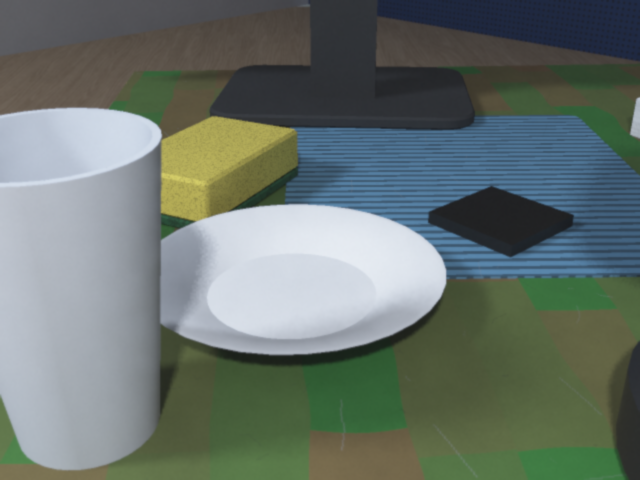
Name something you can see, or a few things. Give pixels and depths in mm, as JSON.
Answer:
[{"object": "tile", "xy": [501, 220], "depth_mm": 446}, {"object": "sponge", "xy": [223, 168], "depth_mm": 451}]

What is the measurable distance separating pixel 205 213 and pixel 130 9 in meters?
3.845

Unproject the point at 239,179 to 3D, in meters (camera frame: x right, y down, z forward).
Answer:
(-0.048, -0.036, 0.462)

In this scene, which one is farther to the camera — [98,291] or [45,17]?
[45,17]

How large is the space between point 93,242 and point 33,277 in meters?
0.021

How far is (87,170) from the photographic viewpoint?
0.290 m

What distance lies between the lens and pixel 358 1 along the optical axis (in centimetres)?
62.9

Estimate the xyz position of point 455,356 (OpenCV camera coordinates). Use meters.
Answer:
(0.060, 0.051, 0.340)

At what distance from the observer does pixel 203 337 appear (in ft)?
1.048

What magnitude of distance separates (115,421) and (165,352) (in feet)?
0.237

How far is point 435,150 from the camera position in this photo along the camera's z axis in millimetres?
574

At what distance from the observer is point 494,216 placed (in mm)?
451

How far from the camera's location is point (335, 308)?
36.6 cm

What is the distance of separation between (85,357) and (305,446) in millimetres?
88

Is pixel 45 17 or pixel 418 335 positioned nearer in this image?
pixel 418 335

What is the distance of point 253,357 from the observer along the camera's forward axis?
34.0 cm

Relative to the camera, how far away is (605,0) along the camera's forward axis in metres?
3.471

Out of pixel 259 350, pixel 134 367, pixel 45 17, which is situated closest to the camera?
pixel 134 367
